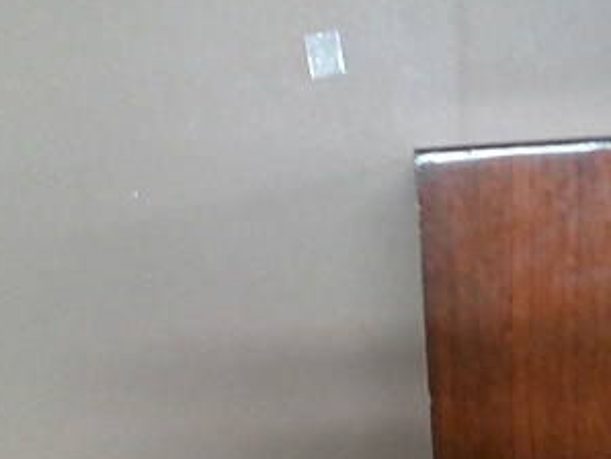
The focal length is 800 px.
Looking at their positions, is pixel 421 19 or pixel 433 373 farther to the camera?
pixel 421 19

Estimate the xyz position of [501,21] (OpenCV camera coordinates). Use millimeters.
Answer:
(135, -143, 541)

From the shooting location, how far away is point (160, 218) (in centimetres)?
58.4

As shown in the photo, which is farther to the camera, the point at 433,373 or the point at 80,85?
the point at 80,85

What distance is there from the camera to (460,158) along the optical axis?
346 mm

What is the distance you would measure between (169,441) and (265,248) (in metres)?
0.162

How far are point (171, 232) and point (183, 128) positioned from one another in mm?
75

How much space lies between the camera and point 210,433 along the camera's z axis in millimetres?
590

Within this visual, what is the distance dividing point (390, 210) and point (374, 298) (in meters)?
0.064

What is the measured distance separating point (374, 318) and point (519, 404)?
22.4 cm

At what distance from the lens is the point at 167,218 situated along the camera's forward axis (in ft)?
1.914

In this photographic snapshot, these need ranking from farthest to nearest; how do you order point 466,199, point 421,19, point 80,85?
point 80,85, point 421,19, point 466,199

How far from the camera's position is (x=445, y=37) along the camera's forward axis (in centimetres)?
54.7

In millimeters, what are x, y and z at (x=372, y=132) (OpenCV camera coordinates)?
(48, -68, 559)

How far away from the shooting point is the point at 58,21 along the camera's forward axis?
1.914ft

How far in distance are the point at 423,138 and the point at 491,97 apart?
0.179 feet

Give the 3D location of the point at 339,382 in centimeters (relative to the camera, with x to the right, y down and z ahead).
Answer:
(2.6, 11.1, 57.4)

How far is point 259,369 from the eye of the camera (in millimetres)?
582

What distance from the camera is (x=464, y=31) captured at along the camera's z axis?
0.545m

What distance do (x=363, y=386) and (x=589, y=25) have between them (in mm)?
299

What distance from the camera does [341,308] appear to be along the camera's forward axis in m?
0.570

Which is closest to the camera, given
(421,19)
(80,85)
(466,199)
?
(466,199)
